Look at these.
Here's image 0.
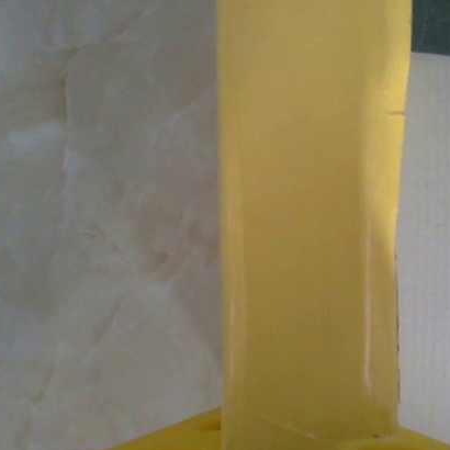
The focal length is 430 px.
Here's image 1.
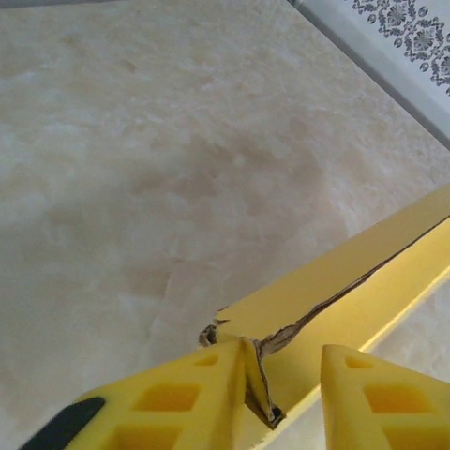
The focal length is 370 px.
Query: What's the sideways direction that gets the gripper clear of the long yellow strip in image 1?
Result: left
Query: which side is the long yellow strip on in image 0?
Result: right
